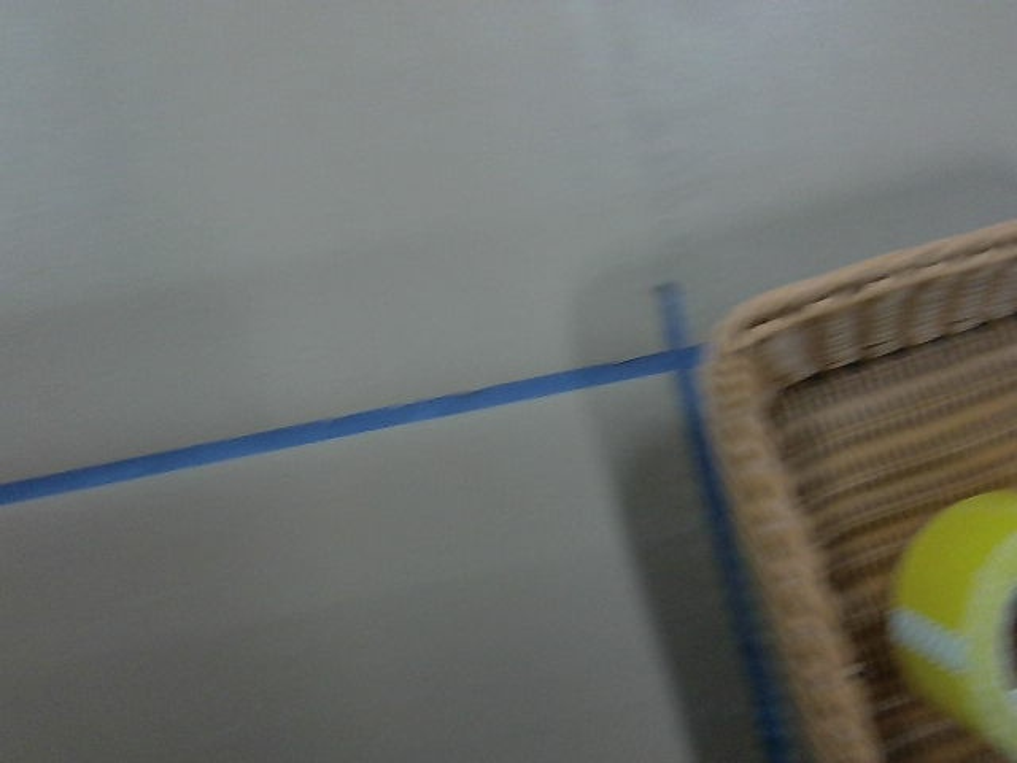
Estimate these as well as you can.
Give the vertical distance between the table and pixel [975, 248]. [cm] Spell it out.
Seven centimetres
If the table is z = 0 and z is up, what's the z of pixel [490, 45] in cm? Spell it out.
Zero centimetres
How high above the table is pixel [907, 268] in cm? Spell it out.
Seven centimetres
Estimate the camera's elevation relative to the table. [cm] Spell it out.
Thirty-four centimetres
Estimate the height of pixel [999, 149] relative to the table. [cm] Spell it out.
Zero centimetres
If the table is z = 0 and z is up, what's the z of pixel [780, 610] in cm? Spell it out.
Seven centimetres
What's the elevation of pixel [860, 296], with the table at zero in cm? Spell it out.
Seven centimetres
